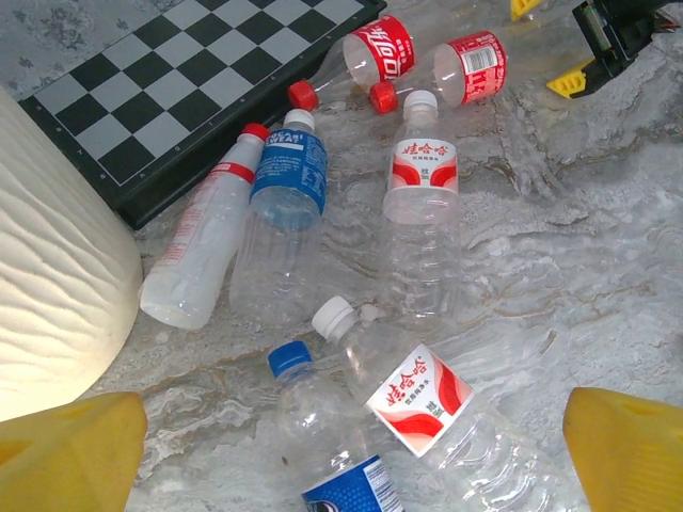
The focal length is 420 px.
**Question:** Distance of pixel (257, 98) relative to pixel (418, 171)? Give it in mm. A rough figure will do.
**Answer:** 181 millimeters

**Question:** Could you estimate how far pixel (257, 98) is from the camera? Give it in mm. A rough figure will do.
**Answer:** 408 millimeters

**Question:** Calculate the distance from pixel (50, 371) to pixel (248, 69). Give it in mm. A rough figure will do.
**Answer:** 321 millimeters

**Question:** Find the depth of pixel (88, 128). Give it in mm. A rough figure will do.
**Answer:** 400 millimeters

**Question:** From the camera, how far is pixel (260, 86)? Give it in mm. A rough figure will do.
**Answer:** 414 millimeters

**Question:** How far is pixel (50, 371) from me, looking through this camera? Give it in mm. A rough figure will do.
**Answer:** 298 millimeters

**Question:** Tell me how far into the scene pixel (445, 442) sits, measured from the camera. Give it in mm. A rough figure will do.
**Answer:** 262 millimeters

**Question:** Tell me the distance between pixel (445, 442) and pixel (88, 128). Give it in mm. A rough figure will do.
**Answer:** 418 millimeters

